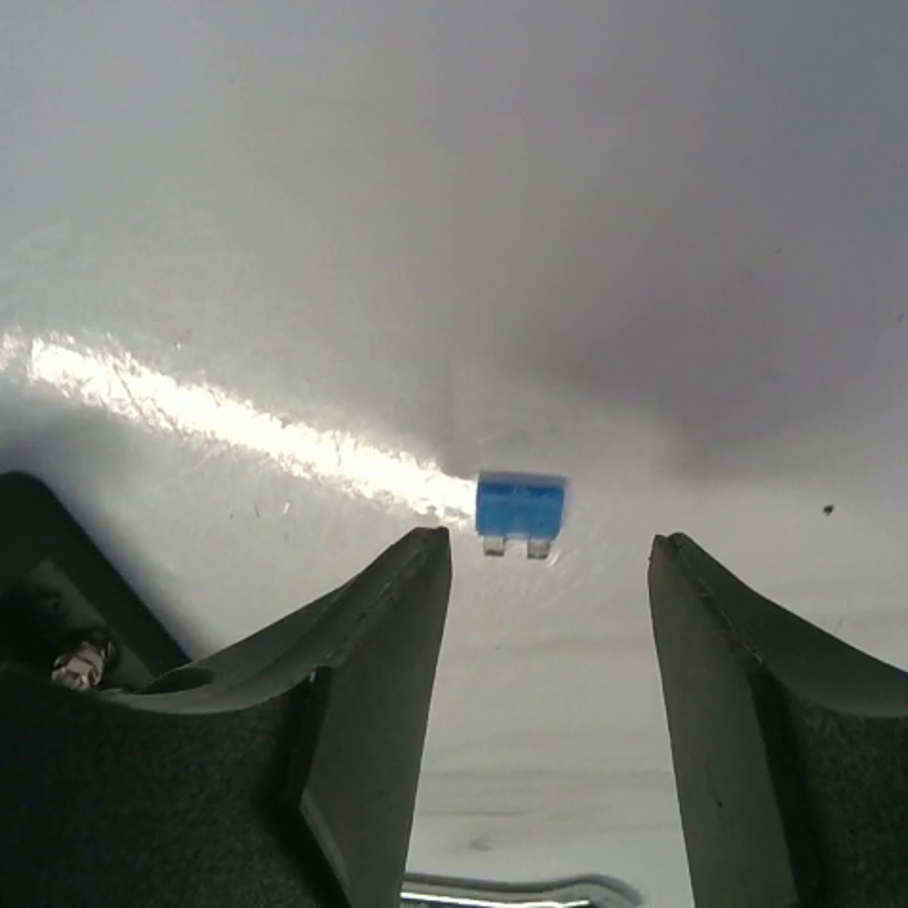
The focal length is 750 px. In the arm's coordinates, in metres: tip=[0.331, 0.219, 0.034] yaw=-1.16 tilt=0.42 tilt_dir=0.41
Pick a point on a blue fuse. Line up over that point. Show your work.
Blue fuse: at (522, 507)
Where the gripper would land: (537, 500)
Offset right in the picture ≈ -0.004 m
Offset up in the picture ≈ -0.002 m
Picture right, in the arm's axes = (cos(yaw), sin(yaw)) = (cos(-1.16), sin(-1.16)) = (0.399, -0.917)
Picture up, in the arm's axes = (-sin(yaw), cos(yaw)) = (0.917, 0.399)
Move = offset right * picture right + offset up * picture up = -0.004 * (0.399, -0.917) + (-0.002) * (0.917, 0.399) = (-0.003, 0.003) m
New position = tip + move = (0.331, 0.219) + (-0.003, 0.003) = (0.328, 0.222) m
Length of the move = sqrt((-0.003)^2 + 0.003^2) = 0.004 m
Lined up before the move (within 0.02 m)? 0.004 < 0.02, so yes
